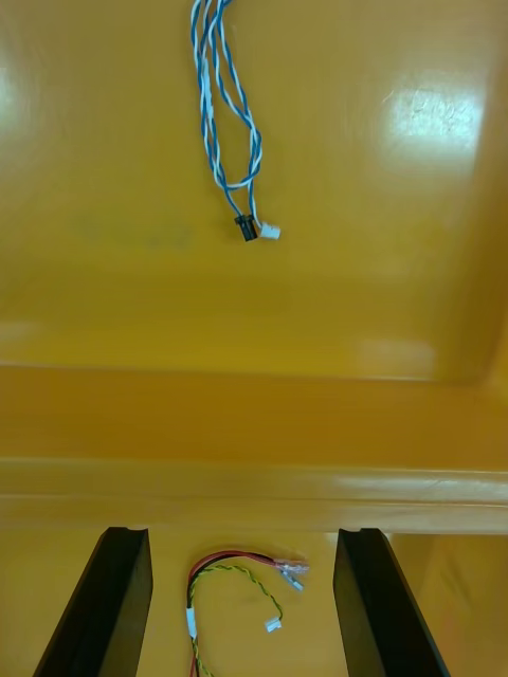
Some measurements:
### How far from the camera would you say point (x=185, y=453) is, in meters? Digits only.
0.149

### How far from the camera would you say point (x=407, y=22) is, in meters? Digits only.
0.159

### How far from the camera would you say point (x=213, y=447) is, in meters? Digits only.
0.153

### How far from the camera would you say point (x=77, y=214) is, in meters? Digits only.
0.177

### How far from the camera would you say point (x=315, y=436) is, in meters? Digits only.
0.164

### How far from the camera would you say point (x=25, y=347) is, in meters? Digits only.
0.195

